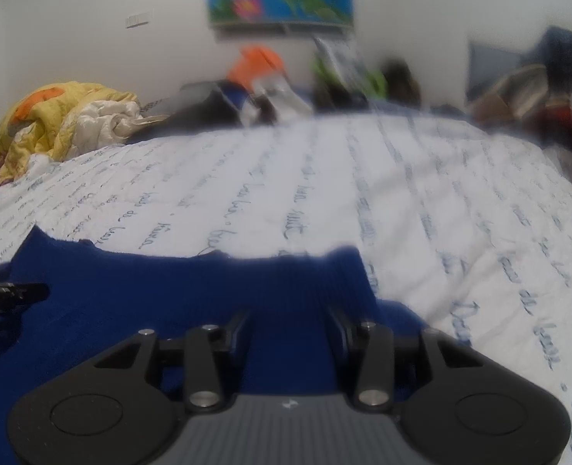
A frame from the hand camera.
Q: Can you tell how far pixel 335,71 is from the camera (centimeters)? Roughly is fine. Digits only.
A: 197
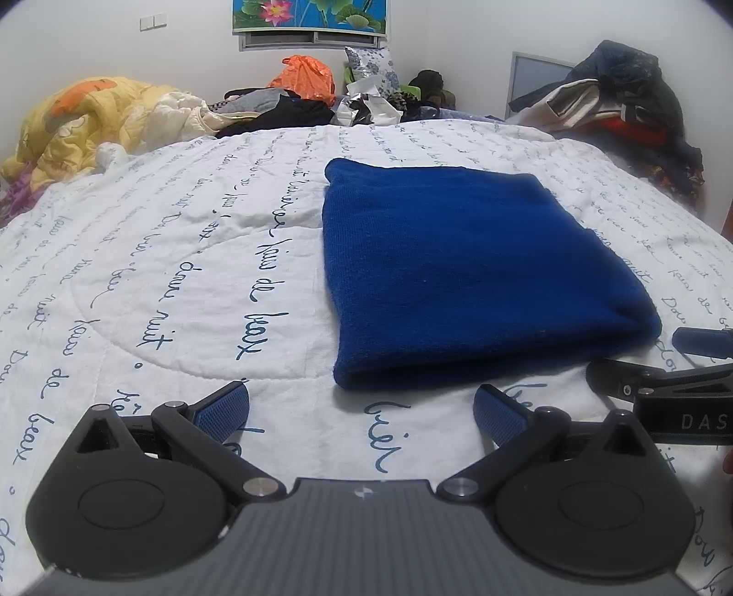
Q: Can you tell how far pixel 256,30 is from the camera (centimeters)? Roughly is fine. Digits only.
A: 162
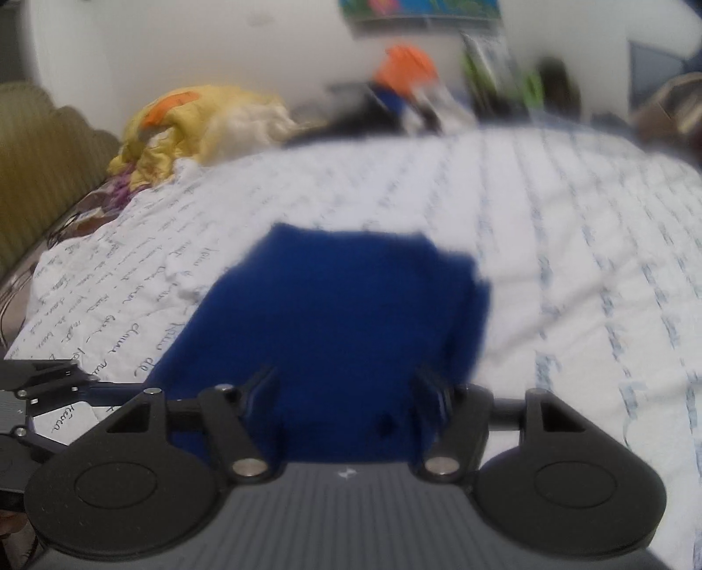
Q: Can you tell how far pixel 598,217 is from the camera (centimeters)? Roughly is fine. Digits only.
A: 32
